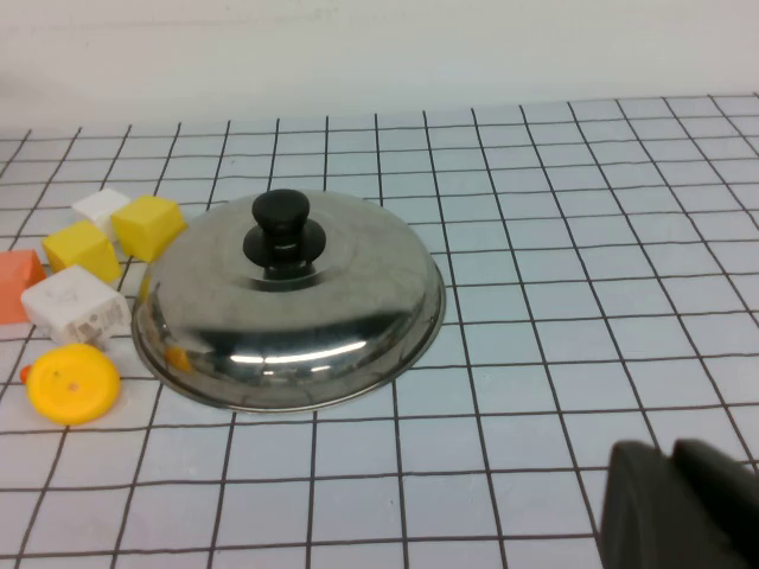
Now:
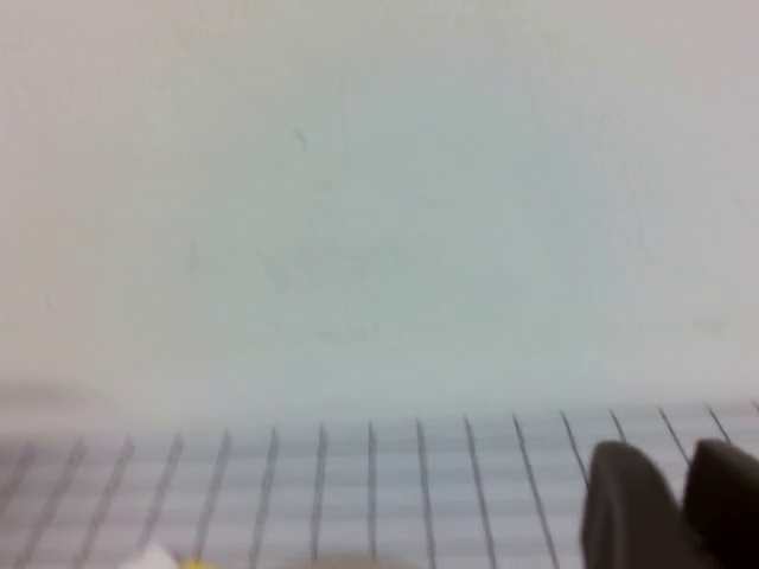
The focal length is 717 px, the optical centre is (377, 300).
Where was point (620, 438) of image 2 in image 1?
[575, 125]
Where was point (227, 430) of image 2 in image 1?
[179, 119]
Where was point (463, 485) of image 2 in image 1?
[417, 162]
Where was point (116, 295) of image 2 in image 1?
out of view
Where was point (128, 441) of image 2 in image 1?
[77, 126]
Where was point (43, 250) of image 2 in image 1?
out of view
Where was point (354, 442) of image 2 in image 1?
[309, 129]
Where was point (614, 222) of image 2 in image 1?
out of view
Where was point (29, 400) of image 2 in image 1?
out of view
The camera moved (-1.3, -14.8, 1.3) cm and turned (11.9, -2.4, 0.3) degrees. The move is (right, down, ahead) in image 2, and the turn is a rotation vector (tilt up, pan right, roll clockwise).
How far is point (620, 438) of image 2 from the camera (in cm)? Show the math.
In image 1: (575, 125)
Lens distortion: small
Corrected for the turn = (575, 125) rotated by (-11.9, 2.4, -0.3) degrees = (601, 275)
Parallax in y = 275 - 438 = -163 px
Pixels from centre = 275 - 300 = -25 px
Depth = (focal length * move down - pixels from centre * move ahead) / parallax = (717 * (-14.8) - (-25) * 1.3) / (-163) = (-10611.6 - (-32.5)) / (-163) = -10579.1 / (-163) = 64.9 cm
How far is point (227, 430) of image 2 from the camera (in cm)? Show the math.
In image 1: (179, 119)
Lens distortion: small
Corrected for the turn = (179, 119) rotated by (-11.9, 2.4, -0.3) degrees = (216, 274)
Parallax in y = 274 - 430 = -156 px
Pixels from centre = 274 - 300 = -26 px
Depth = (focal length * move down - pixels from centre * move ahead) / parallax = (717 * (-14.8) - (-26) * 1.3) / (-156) = (-10611.6 - (-33.8)) / (-156) = -10577.8 / (-156) = 67.8 cm
